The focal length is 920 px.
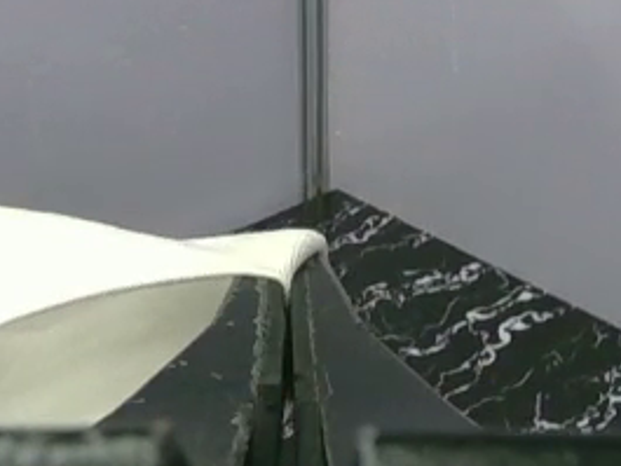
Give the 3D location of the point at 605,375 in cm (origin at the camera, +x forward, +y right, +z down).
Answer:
(94.9, 29.9, 14.3)

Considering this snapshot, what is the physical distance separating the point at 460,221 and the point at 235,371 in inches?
42.35

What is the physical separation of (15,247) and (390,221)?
104.6cm

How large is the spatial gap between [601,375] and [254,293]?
89.2 cm

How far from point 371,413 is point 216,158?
1121 millimetres

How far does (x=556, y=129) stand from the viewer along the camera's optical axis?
38.69 inches

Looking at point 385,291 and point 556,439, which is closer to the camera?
point 556,439

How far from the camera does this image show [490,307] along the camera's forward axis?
1054 millimetres

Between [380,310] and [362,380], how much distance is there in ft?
3.16

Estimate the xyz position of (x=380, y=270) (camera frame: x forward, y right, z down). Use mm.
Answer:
(1126, 85, 44)

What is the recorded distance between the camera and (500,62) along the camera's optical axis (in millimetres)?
1005

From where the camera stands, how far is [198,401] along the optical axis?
0.09 m

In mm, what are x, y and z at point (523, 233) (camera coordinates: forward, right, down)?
(1078, 248, -1)

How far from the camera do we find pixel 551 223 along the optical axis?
1.04m

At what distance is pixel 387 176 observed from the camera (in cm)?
122.7

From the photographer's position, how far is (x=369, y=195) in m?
1.27

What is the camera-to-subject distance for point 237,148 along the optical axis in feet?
3.97

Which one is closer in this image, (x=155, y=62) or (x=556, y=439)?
(x=556, y=439)

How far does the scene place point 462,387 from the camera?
936 millimetres

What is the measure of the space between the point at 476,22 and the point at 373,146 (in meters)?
0.27
